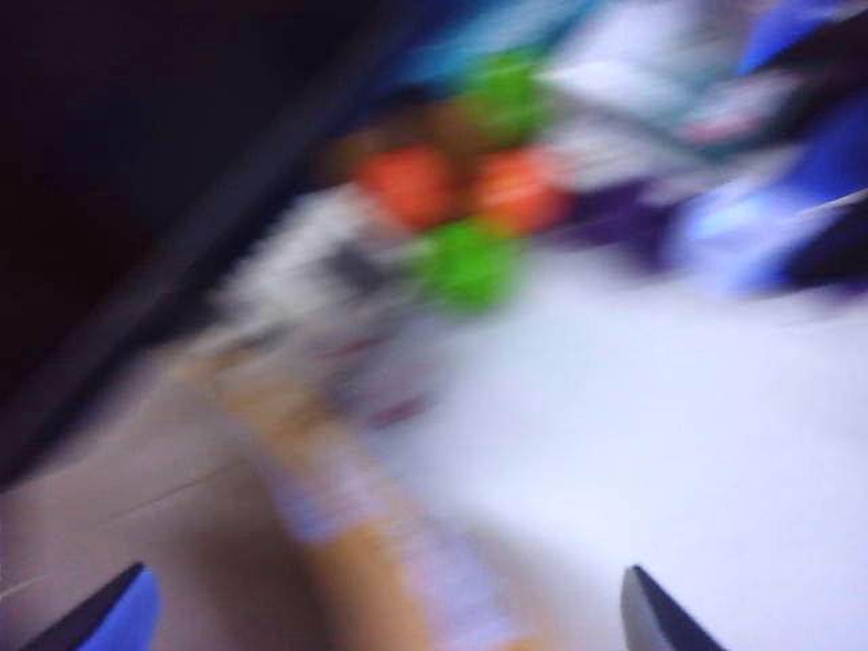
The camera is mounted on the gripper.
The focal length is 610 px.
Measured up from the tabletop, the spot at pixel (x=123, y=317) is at 17.9 cm.
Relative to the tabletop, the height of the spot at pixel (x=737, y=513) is 0.0 cm.
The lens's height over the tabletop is 44.6 cm.
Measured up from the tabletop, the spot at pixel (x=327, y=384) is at 4.8 cm.
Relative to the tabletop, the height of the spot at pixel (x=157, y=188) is 22.5 cm.
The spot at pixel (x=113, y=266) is 21.0 cm above the tabletop.
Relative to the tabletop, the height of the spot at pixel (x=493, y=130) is 9.5 cm.
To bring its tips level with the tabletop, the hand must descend 35.4 cm.
